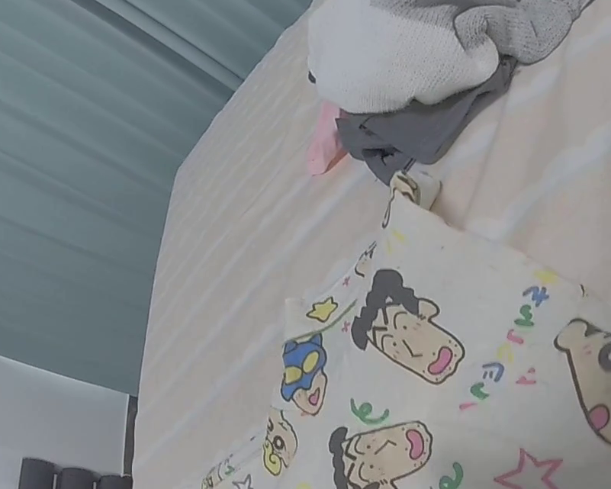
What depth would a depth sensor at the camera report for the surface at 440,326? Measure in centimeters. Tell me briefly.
The depth of the surface at 440,326 is 18.5 centimetres.
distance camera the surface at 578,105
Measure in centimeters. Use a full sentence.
Relative to the camera, the surface at 578,105 sits at a depth of 18.5 centimetres.
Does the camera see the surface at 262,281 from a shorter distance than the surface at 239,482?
Nope
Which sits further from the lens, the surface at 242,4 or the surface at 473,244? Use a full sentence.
When the surface at 473,244 and the surface at 242,4 are compared by camera distance, the farther is the surface at 242,4.
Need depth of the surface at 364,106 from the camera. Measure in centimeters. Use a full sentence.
The camera sees the surface at 364,106 at a depth of 26.8 centimetres.
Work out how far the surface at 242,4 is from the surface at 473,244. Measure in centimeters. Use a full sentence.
The real-world distance between the surface at 242,4 and the surface at 473,244 is approximately 125.4 centimetres.
